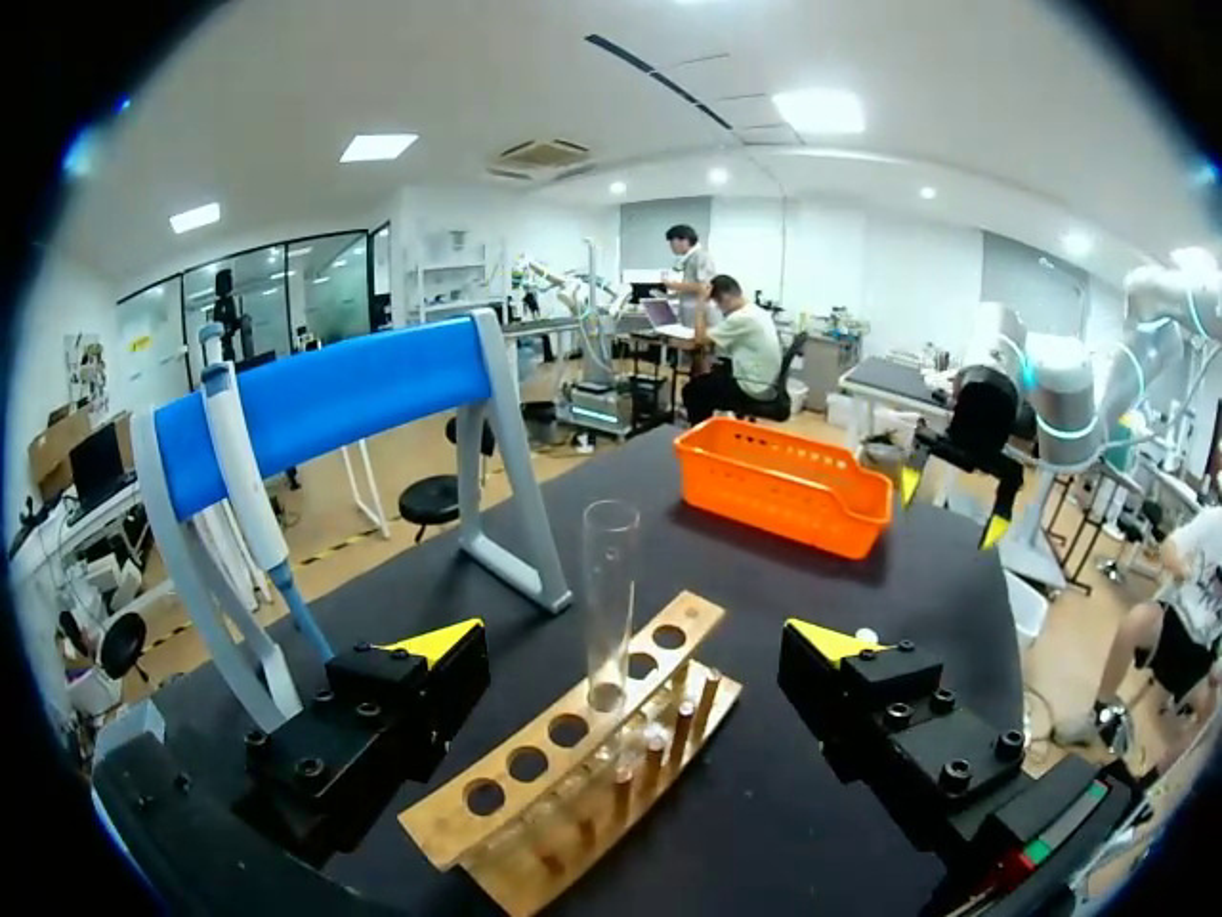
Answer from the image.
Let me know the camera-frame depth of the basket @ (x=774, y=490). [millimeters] 460 mm
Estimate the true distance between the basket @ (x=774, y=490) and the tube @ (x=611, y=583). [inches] 14.2 in
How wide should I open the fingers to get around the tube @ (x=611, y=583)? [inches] 0.8 in
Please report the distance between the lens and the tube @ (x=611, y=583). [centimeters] 14.7 cm
